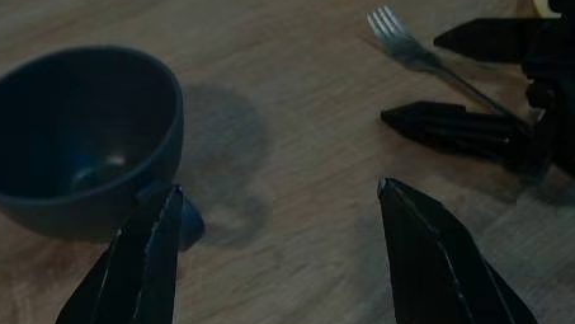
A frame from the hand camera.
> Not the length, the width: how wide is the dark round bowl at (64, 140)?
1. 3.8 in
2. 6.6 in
1.
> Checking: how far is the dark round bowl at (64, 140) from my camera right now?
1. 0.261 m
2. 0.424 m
1.
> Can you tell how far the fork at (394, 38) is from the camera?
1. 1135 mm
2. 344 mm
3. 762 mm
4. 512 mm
2.
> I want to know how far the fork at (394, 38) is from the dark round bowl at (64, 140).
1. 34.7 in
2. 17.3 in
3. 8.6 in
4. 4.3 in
3.
